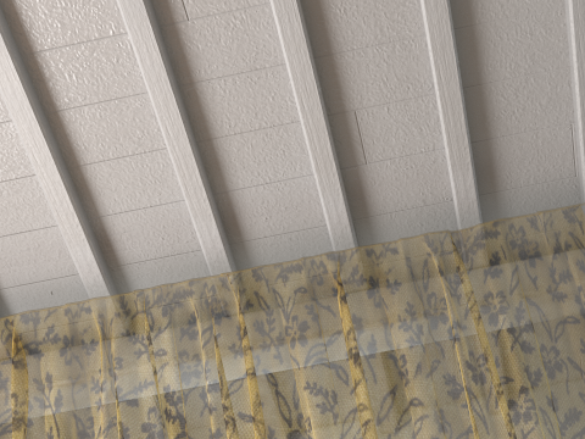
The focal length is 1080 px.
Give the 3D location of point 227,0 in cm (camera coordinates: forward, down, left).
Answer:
(321, -64, 19)

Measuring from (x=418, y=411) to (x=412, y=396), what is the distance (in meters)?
0.18

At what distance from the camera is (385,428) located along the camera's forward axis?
36.4 feet

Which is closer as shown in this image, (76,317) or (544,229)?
(544,229)

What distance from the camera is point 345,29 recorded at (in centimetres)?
326

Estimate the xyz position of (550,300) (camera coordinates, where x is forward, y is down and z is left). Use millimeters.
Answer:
(10217, 776, -2467)

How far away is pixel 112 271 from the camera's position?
3754 millimetres

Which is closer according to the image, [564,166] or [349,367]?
[564,166]

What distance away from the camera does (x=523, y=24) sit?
3.26 m

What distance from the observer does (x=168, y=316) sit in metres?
12.1

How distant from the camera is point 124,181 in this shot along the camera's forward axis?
3.55 metres

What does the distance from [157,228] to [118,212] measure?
140 millimetres

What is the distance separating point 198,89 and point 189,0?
0.29 m

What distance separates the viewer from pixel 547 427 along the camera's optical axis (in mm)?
10031

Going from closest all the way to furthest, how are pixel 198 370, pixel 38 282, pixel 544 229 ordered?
pixel 38 282 → pixel 544 229 → pixel 198 370

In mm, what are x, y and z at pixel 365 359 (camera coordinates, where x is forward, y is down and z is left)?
(11255, 1461, -761)

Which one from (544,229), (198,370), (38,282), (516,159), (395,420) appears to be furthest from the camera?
(198,370)

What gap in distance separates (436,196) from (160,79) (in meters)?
1.00

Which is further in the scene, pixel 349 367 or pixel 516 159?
pixel 349 367

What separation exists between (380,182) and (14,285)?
1.32 metres

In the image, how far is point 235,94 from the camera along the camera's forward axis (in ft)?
11.1

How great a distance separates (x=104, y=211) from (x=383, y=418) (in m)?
7.94

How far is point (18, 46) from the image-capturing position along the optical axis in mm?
3280
